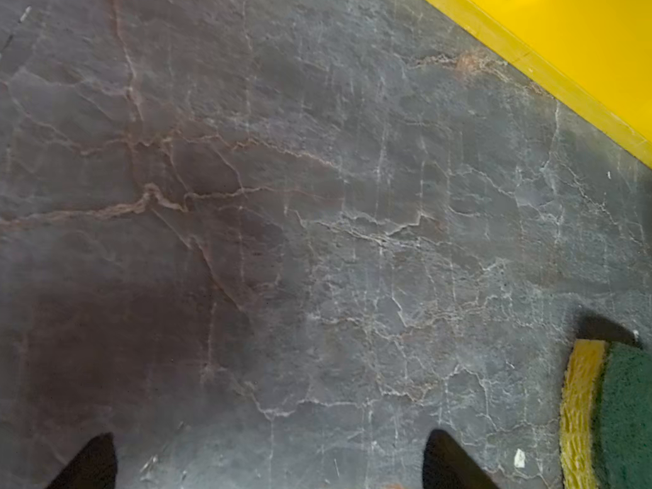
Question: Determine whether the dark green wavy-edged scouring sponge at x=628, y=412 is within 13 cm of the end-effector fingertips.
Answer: no

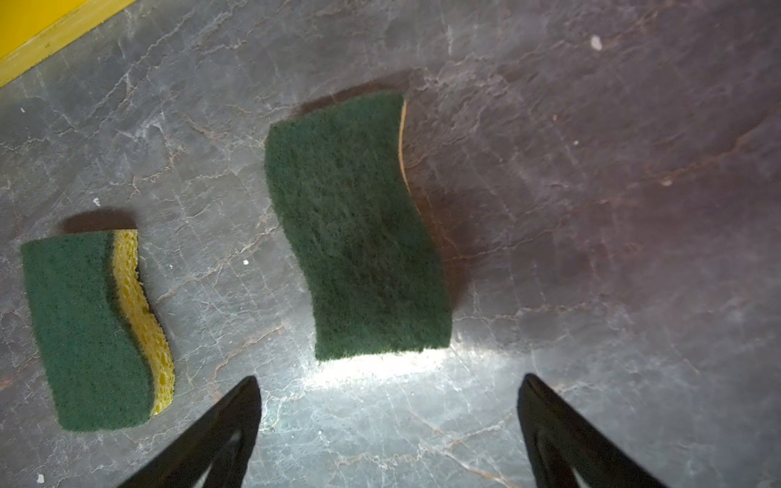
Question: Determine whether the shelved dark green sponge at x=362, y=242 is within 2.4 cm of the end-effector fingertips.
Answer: no

